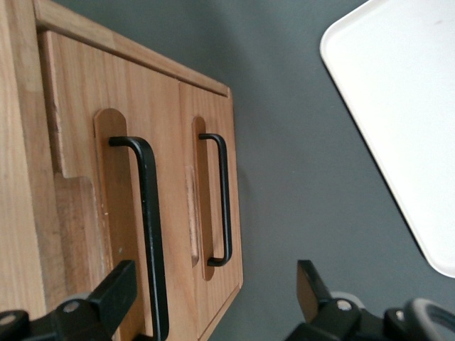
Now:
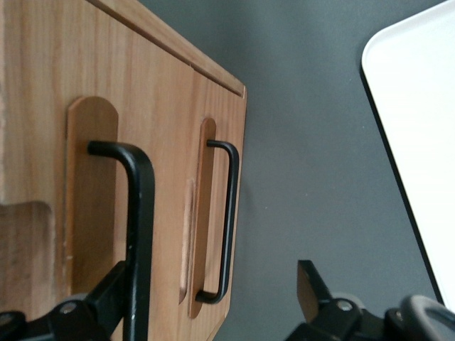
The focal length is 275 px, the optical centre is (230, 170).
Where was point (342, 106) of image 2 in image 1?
[312, 92]
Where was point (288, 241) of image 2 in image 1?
[285, 215]
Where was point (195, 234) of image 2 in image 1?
[198, 210]
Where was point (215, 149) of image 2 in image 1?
[207, 141]
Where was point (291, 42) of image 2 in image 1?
[261, 45]
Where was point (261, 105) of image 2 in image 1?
[245, 101]
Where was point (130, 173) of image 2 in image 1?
[137, 153]
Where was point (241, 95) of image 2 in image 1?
[226, 95]
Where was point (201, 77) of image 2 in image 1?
[186, 86]
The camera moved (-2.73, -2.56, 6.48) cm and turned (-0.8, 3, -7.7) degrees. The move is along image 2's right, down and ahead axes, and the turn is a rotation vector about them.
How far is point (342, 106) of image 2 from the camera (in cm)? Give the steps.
Same point in image 1: (312, 92)
Lens distortion: small
Corrected for the turn = (312, 92) rotated by (0.8, -3, 7.7) degrees = (307, 100)
Parallax in x = 307 - 342 = -35 px
Pixels from centre = 307 - 230 = 77 px
Depth = (focal length * move right - pixels from centre * move ahead) / parallax = (275 * (-2.73) - 77 * 6.48) / (-35) = (-750.75 - 498.96) / (-35) = -1249.71 / (-35) = 35.7 cm
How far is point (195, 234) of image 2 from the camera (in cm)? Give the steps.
Same point in image 1: (198, 210)
Lens distortion: small
Corrected for the turn = (198, 210) rotated by (0.8, -3, 7.7) degrees = (179, 201)
Parallax in y = 201 - 234 = -33 px
Pixels from centre = 201 - 170 = 31 px
Depth = (focal length * move down - pixels from centre * move ahead) / parallax = (275 * (-2.56) - 31 * 6.48) / (-33) = (-704 - 200.88) / (-33) = -904.88 / (-33) = 27.4 cm
